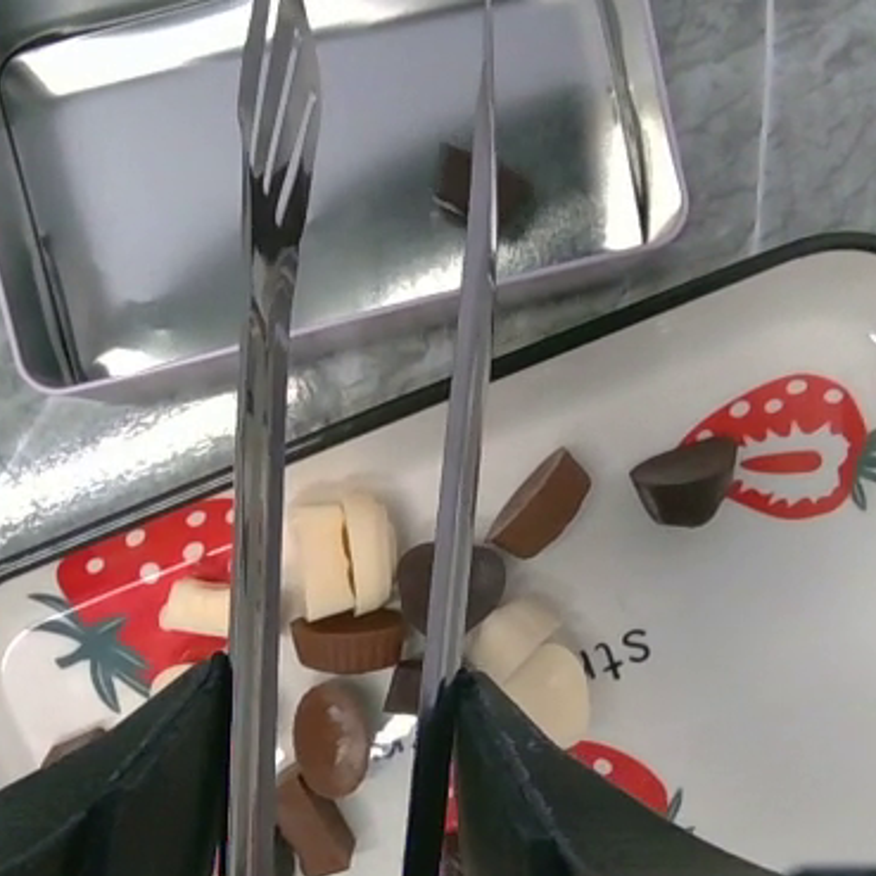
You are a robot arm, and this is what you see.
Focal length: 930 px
[request] Are my fingertips within 5 inches of the open tin near <98, 214>?
[reply] no
[request] Would you say the chocolate near <347, 551> is less than 11 inches from the gripper's fingertips?
[reply] yes
